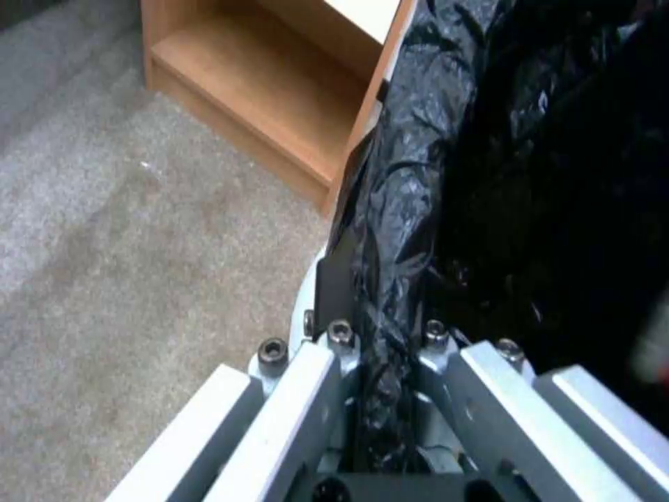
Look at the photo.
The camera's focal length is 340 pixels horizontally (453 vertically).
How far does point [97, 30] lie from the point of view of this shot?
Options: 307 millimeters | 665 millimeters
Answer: 665 millimeters
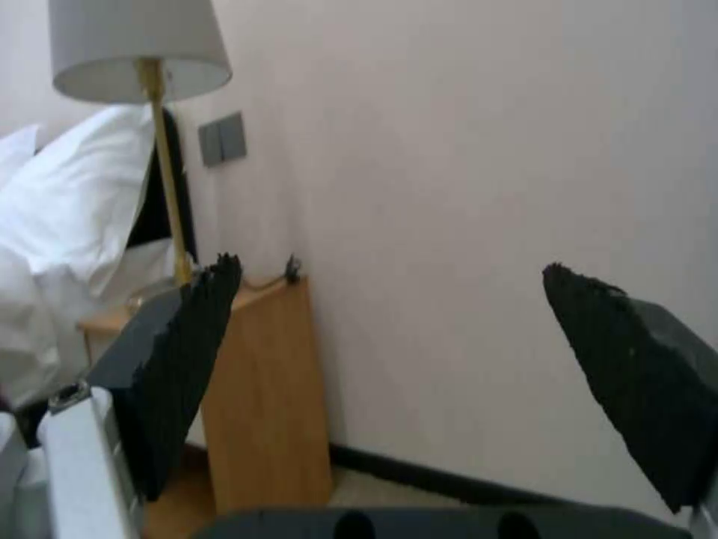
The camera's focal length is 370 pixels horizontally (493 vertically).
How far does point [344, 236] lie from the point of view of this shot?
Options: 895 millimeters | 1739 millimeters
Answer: 895 millimeters
